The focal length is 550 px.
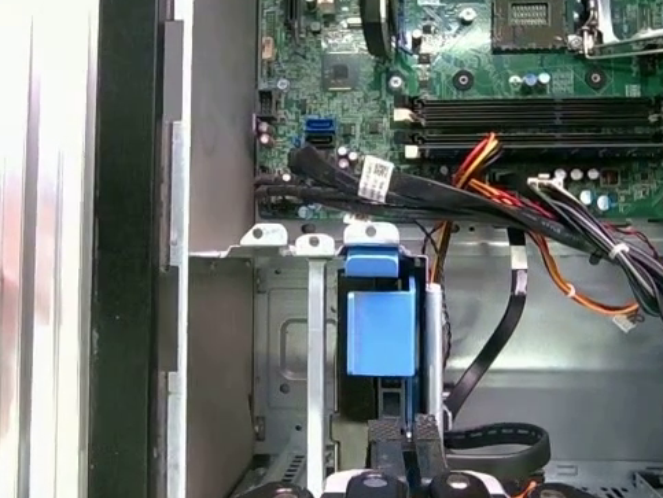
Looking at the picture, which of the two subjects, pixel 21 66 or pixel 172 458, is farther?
pixel 21 66

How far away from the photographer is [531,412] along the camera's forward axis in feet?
1.030

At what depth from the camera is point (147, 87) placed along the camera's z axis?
164 millimetres

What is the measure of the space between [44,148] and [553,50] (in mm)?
319

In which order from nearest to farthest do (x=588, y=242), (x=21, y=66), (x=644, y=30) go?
(x=588, y=242) < (x=644, y=30) < (x=21, y=66)

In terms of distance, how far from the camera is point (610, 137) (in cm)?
28.0

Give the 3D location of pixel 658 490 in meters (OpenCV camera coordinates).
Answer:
(0.180, 0.133, 0.290)

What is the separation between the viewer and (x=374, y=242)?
169mm

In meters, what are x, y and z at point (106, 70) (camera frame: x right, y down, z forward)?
(-0.067, -0.054, 0.166)

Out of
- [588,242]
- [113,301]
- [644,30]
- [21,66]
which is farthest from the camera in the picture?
[21,66]

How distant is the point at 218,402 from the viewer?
0.858 ft

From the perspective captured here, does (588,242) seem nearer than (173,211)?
No

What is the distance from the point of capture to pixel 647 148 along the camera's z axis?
272mm

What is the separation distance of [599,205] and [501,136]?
0.065 meters

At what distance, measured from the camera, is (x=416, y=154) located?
287 millimetres

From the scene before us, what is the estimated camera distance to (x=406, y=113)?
0.290 meters

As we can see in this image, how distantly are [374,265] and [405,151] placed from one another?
6.11 inches

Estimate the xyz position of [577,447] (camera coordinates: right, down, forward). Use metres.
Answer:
(0.143, 0.116, 0.311)

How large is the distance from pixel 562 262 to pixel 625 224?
41mm

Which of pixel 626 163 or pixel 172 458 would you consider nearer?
pixel 172 458

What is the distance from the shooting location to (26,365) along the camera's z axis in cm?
35.9

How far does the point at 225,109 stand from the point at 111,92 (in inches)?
4.13

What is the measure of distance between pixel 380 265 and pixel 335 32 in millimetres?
198
